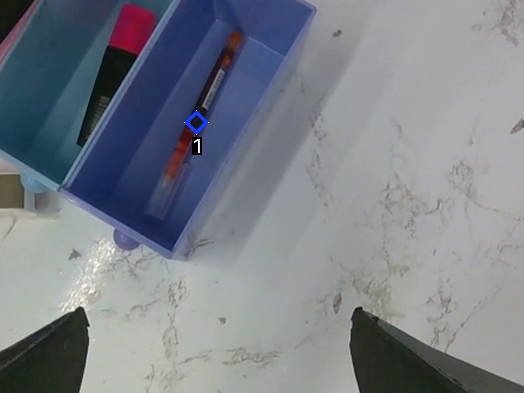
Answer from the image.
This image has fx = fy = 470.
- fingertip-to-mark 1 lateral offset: left: 16 millimeters
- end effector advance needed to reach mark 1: 203 millimeters
